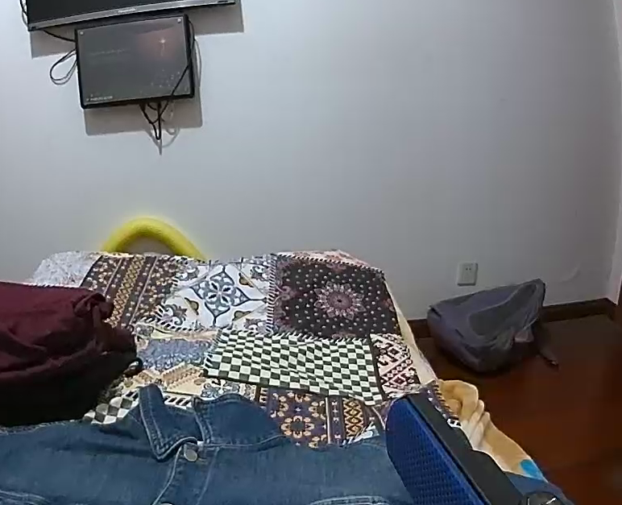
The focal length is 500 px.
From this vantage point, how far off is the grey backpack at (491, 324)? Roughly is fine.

Approx. 171 centimetres.

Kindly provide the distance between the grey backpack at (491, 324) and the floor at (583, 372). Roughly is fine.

Approx. 49 centimetres.

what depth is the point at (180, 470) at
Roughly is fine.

Approx. 49 centimetres.

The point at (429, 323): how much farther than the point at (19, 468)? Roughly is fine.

Approx. 141 centimetres.

